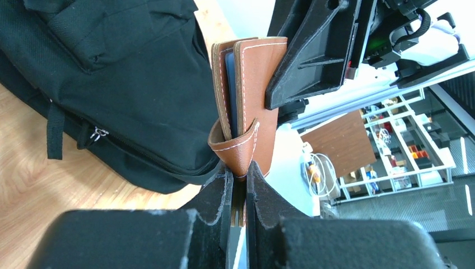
1. Taking the wallet as the fixed target, in which direction, right or left, must the black soft fabric backpack at (104, 64) travel within the frame?
Right
2. To get the wallet over to the black soft fabric backpack at (104, 64), would it have to move closer to the camera or farther from the camera?
Farther
